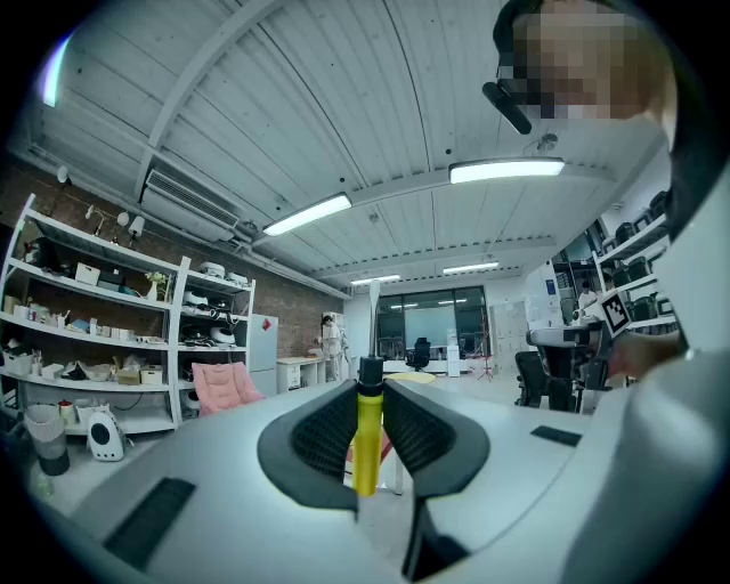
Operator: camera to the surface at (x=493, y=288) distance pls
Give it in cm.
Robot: It's roughly 450.0 centimeters from the lens.
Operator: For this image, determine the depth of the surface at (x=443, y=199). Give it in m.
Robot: Approximately 2.006 meters.
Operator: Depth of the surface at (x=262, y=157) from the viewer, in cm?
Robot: 132.6 centimeters.
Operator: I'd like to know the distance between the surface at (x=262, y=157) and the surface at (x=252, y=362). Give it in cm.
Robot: Around 255.1 centimeters.
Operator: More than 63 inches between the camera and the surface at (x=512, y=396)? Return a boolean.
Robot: true
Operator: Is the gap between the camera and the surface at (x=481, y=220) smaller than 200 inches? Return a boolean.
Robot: true
